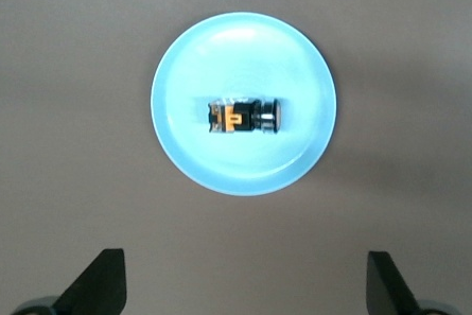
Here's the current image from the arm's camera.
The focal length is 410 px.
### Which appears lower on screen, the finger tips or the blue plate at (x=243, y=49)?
The finger tips

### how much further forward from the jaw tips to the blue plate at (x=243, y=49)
About 254mm

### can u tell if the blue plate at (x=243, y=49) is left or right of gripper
Left

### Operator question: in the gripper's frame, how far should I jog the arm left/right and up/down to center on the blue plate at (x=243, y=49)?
Left 18mm / up 108mm

